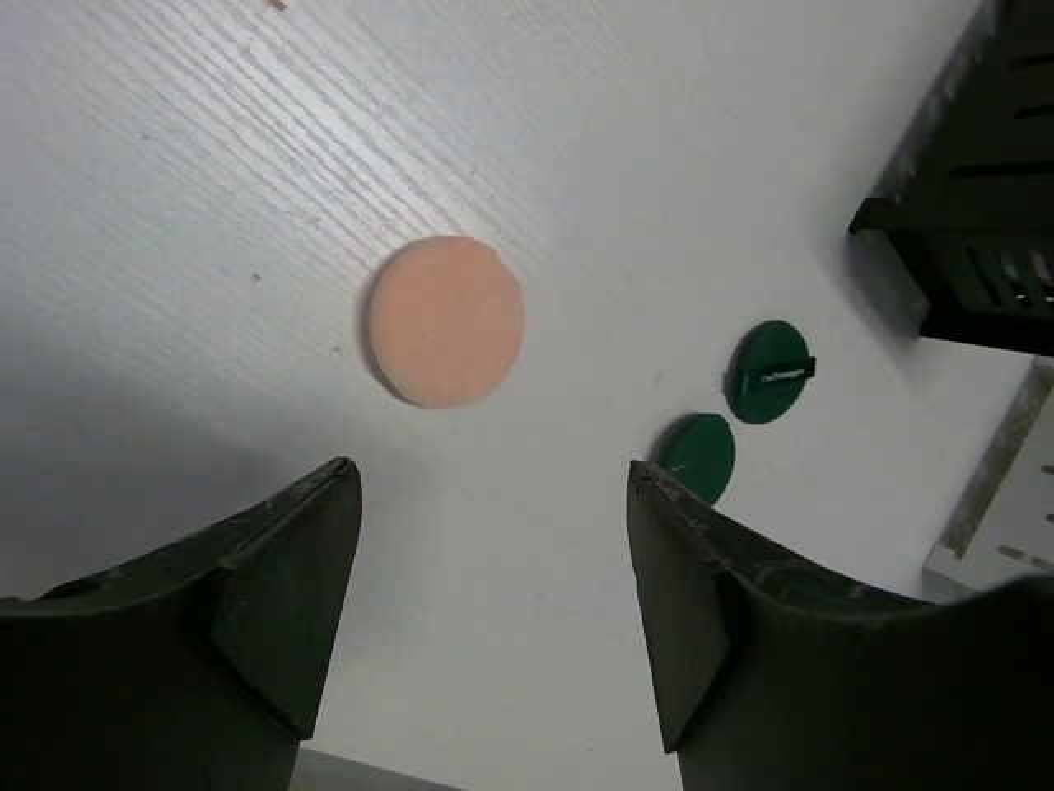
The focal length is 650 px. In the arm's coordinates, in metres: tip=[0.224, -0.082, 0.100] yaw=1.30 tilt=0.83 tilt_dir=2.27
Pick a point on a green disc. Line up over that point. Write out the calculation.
Green disc: at (774, 366)
Where the gripper would land: (363, 398)
Offset right in the image ≈ 0.201 m
Offset up in the image ≈ -0.005 m, ignoring height (the point only appears above the landing spot because of the viewpoint)
Image right, in the arm's axes = (cos(yaw), sin(yaw)) = (cos(1.30), sin(1.30)) = (0.267, 0.964)
Image up, in the arm's axes = (-sin(yaw), cos(yaw)) = (-0.964, 0.267)
Move = offset right · image right + offset up · image up = 0.201 · (0.267, 0.964) + (-0.005) · (-0.964, 0.267) = (0.058, 0.192) m
Goal = tip + move = (0.224, -0.082) + (0.058, 0.192) = (0.282, 0.110) m
Distance to move = √(0.058² + 0.192²) = 0.201 m
Lined up before the move (within 0.02 m)? 0.201 ≥ 0.02, so no
